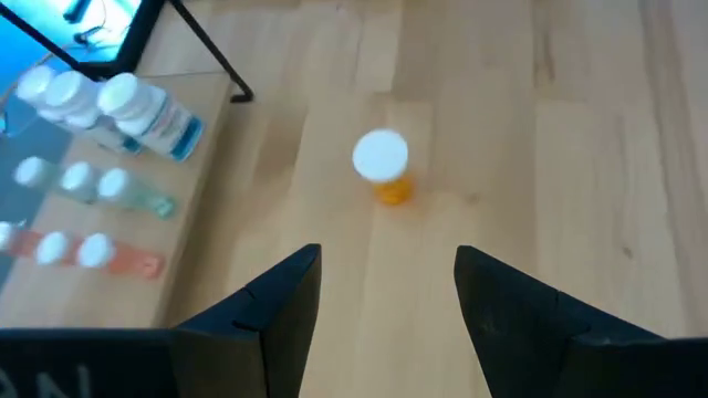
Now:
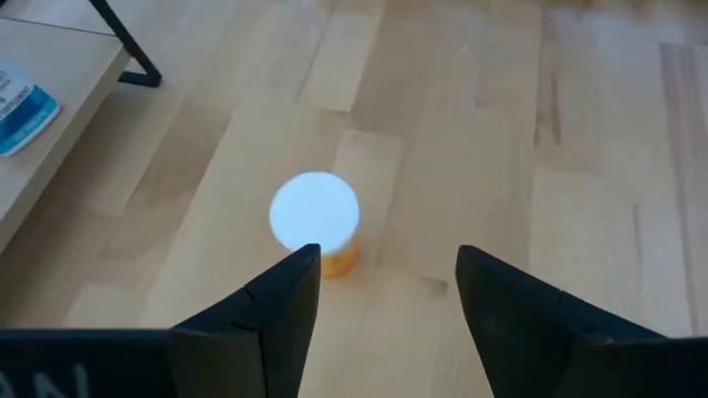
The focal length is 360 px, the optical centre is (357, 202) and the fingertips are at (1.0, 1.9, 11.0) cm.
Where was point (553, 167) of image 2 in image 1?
[551, 101]
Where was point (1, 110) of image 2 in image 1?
[179, 133]
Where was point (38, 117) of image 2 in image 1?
[195, 134]
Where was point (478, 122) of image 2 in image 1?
[488, 80]
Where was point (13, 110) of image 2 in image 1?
[184, 132]
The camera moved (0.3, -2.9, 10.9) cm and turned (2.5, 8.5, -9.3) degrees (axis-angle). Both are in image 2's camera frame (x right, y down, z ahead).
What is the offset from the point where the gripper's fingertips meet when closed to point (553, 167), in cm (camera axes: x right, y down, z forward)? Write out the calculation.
In image 1: (551, 101)
Lens distortion: small
With the camera's turn undone = (551, 101) rotated by (-2.5, -8.5, 9.3) degrees = (497, 150)
Disparity in x = 497 - 553 = -56 px
Pixels from centre = 497 - 357 = 140 px
Depth = (focal length * move right - pixels from centre * move ahead) / disparity = (360 * 0.3 - 140 * 10.9) / (-56) = (108 - 1526) / (-56) = -1418 / (-56) = 25.3 cm
Right of the camera: about 13.9 cm
Down from the camera: about -2.5 cm
Offset = (right, down, depth) - fingertips = (13.9, -2.5, 25.3) - (1.0, 1.9, 11.0) = (12.9, -4.4, 14.3) cm
Between the fingers? no
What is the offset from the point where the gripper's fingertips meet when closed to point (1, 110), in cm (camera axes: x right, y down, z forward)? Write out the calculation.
In image 1: (179, 133)
Lens distortion: small
With the camera's turn undone = (179, 133) rotated by (-2.5, -8.5, 9.3) degrees = (123, 109)
Disparity in x = 123 - 1 = 122 px
Pixels from centre = 123 - 357 = -234 px
Depth = (focal length * move right - pixels from centre * move ahead) / disparity = (360 * 0.3 - (-234) * 10.9) / 122 = (108 - (-2550.6)) / 122 = 2658.6 / 122 = 21.8 cm
Right of the camera: about -21.8 cm
Down from the camera: about -5.7 cm
Offset = (right, down, depth) - fingertips = (-21.8, -5.7, 21.8) - (1.0, 1.9, 11.0) = (-22.8, -7.6, 10.8) cm
Between the fingers? no
